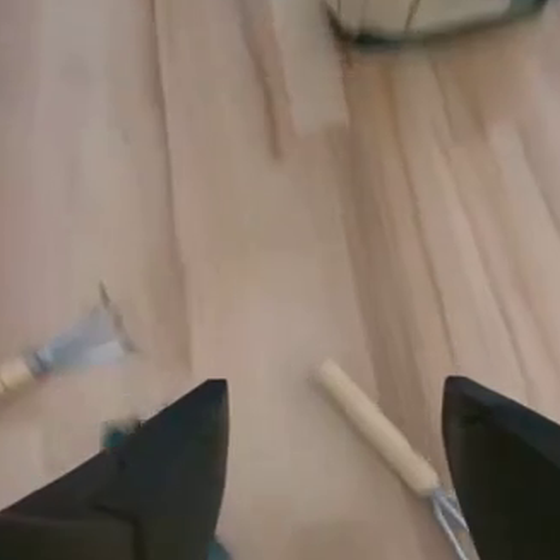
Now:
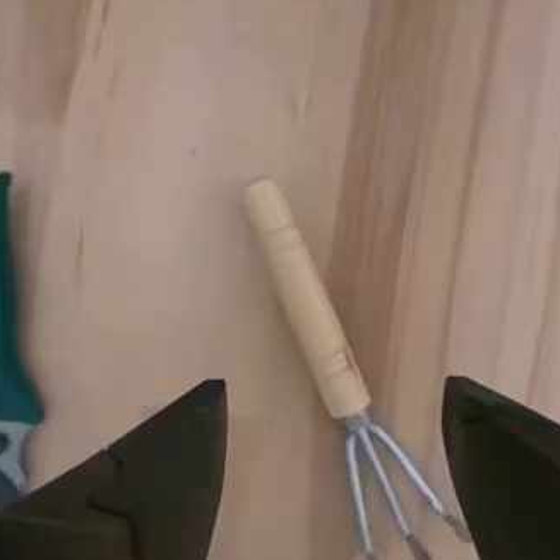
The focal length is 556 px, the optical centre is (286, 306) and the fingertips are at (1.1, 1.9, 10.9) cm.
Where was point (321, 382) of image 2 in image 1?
[401, 472]
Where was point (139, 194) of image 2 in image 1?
[248, 392]
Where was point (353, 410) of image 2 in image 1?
[430, 486]
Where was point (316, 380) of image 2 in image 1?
[397, 471]
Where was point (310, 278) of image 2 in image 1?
[372, 407]
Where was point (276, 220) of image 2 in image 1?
[340, 378]
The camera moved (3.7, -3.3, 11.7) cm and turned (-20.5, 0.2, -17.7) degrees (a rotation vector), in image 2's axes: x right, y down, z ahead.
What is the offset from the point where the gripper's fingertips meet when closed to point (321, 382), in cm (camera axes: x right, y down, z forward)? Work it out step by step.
Same point in image 1: (401, 472)
Lens distortion: small
With the camera's turn undone = (401, 472) rotated by (20.5, -0.2, 17.7) degrees = (370, 297)
Parallax in y = 297 - 382 = -85 px
Pixels from centre = 297 - 306 = -9 px
Depth = (focal length · move down - pixels from centre · move ahead) / parallax = (556 · (-3.3) - (-9) · 11.7) / (-85) = (-1834.8 - (-105.3)) / (-85) = -1729.5 / (-85) = 20.3 cm
Right of the camera = (x - centre x) · depth / focal length = (321 - 286) · 20.3 / 556 = 1.3 cm
Down from the camera = (y - centre y) · depth / focal length = (382 - 306) · 20.3 / 556 = 2.8 cm
From the fingertips = (right, down, depth) - fingertips = (1.3, 2.8, 20.3) - (1.1, 1.9, 10.9) = (0.2, 0.9, 9.4) cm
Would the fingertips close on that exact spot? no
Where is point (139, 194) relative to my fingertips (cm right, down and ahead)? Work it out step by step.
Same point in image 1: (248, 392)
Lens distortion: small
With the camera's turn undone = (248, 392) rotated by (20.5, -0.2, 17.7) degrees = (252, 178)
Parallax in x = 252 - 139 = 113 px
Pixels from centre = 252 - 286 = -34 px
Depth = (focal length · move right - pixels from centre · move ahead) / parallax = (556 · 3.7 - (-34) · 11.7) / 113 = (2057.2 - (-397.8)) / 113 = 2455 / 113 = 21.7 cm
Right of the camera = (x - centre x) · depth / focal length = (139 - 286) · 21.7 / 556 = -5.7 cm
Down from the camera = (y - centre y) · depth / focal length = (194 - 306) · 21.7 / 556 = -4.4 cm
From the fingertips = (right, down, depth) - fingertips = (-5.7, -4.4, 21.7) - (1.1, 1.9, 10.9) = (-6.8, -6.3, 10.8) cm
Would the fingertips close on that exact spot? no
